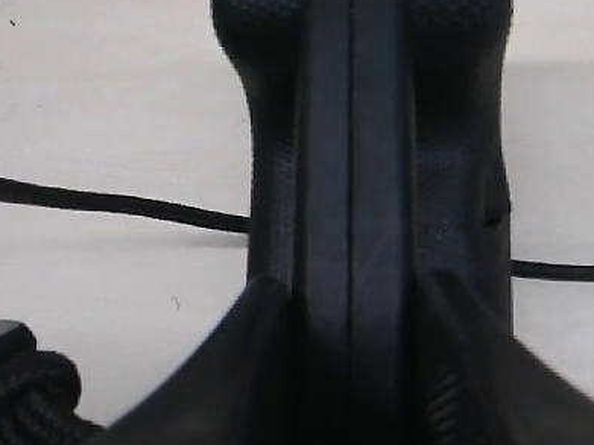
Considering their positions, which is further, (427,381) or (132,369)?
(132,369)

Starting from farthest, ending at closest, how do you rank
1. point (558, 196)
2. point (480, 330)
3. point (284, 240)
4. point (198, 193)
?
point (198, 193) → point (558, 196) → point (284, 240) → point (480, 330)

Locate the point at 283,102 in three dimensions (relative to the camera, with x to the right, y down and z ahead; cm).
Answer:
(-0.3, -2.3, 14.4)

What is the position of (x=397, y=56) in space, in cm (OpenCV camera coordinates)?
(1.6, -2.7, 12.0)

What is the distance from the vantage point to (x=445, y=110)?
14.3cm

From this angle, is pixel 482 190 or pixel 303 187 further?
pixel 482 190

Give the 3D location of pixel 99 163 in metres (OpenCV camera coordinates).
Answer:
(-0.102, -0.031, 0.389)

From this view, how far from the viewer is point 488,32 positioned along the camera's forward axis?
0.13 meters

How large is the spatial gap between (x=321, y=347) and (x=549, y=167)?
250mm

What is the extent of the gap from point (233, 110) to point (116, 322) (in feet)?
0.39

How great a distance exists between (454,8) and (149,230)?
0.27 metres

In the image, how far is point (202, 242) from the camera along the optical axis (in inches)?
14.39

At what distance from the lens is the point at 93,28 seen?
41.0 cm

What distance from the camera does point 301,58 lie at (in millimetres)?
124

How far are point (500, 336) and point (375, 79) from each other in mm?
47

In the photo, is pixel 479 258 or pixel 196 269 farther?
pixel 196 269

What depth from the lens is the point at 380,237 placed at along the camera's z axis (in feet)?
0.37

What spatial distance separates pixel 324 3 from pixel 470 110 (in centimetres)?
3.9

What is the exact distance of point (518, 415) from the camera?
2.97 inches

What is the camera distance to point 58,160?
0.40m

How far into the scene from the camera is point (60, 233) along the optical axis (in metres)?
0.39

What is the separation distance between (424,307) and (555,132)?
0.25 m

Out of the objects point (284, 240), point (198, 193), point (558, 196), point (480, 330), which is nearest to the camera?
point (480, 330)
